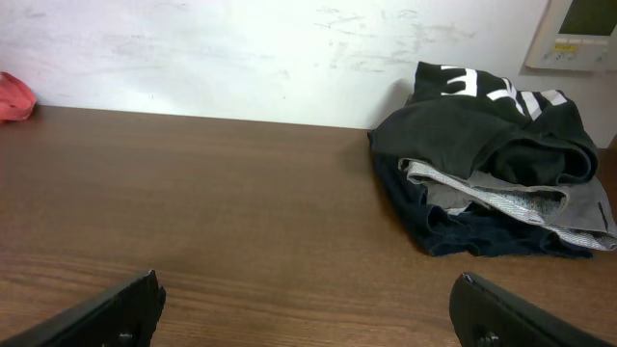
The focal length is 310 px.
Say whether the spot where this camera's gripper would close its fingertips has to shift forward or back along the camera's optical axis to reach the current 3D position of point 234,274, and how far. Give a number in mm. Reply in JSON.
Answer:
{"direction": "forward", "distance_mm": 211}

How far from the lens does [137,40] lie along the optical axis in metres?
0.564

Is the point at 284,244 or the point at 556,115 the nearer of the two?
the point at 284,244

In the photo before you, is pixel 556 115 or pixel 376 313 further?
pixel 556 115

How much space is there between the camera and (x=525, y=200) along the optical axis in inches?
13.37

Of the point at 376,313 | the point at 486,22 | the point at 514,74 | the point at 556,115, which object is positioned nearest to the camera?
the point at 376,313

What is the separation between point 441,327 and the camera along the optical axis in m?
0.268

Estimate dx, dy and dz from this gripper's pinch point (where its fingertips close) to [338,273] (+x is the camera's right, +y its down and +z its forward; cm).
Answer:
(3.3, 6.6, 21.8)

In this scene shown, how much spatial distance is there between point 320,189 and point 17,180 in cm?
41.2

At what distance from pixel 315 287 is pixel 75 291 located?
21.9 centimetres

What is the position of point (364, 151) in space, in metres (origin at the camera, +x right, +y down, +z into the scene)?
(0.102, -0.036, 0.542)

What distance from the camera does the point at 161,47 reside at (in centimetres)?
56.9

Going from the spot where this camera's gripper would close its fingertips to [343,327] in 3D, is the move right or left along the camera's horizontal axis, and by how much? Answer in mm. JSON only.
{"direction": "right", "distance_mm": 32}

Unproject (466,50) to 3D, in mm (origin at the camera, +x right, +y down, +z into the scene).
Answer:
(277, -210, 536)

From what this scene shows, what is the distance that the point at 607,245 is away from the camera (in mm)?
326

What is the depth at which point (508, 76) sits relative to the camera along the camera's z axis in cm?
55.4

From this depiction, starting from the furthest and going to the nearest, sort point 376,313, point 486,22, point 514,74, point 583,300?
point 514,74, point 486,22, point 583,300, point 376,313

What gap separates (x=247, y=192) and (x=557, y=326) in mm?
385

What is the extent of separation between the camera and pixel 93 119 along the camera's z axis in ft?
1.990

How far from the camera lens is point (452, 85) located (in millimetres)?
447

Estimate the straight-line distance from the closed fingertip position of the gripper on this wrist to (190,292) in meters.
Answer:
0.231

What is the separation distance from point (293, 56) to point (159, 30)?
0.797 feet

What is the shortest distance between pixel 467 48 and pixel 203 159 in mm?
480

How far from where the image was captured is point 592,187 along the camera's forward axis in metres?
0.358

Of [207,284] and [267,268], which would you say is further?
[267,268]

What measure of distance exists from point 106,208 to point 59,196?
2.92 inches

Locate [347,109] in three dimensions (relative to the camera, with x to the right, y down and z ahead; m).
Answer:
(0.081, -0.122, 0.607)
